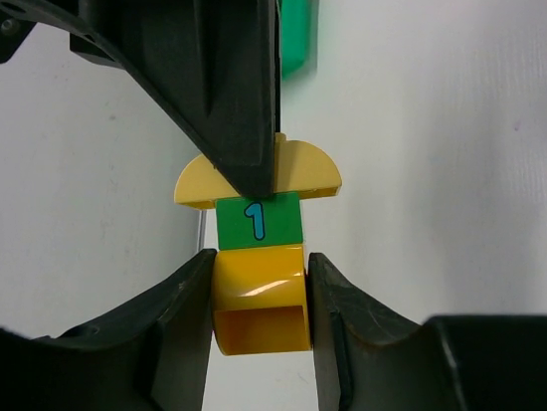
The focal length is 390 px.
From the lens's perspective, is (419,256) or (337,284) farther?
(419,256)

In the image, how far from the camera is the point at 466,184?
31.5 centimetres

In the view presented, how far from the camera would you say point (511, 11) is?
31.1cm

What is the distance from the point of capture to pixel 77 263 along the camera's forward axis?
0.53 m

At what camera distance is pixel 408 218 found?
13.74 inches

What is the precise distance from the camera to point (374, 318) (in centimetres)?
8.2

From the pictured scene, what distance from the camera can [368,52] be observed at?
0.41 m

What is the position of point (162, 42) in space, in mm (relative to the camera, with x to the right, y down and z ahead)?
(-36, -53, 128)

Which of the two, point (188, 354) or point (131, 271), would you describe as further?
point (131, 271)

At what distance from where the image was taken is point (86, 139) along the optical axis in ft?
1.84

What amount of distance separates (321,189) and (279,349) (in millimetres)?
59

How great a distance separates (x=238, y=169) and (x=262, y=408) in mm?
404

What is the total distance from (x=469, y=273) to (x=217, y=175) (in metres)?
0.24

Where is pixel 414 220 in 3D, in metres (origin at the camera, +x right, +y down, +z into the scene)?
(0.125, 0.013, 0.344)

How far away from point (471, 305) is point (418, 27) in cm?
26.0

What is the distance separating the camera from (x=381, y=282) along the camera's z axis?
1.177 feet

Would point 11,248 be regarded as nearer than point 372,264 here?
No

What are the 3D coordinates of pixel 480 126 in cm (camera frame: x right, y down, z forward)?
(16.8, -6.4, 31.3)

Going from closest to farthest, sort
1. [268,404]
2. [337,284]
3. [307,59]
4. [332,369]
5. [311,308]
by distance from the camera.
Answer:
[332,369]
[337,284]
[311,308]
[268,404]
[307,59]

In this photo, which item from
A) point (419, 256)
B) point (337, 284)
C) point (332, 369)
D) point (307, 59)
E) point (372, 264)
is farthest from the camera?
point (307, 59)

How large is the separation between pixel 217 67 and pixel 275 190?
0.05 m

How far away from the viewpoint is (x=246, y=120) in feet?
0.43

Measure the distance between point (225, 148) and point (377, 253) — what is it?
270 millimetres
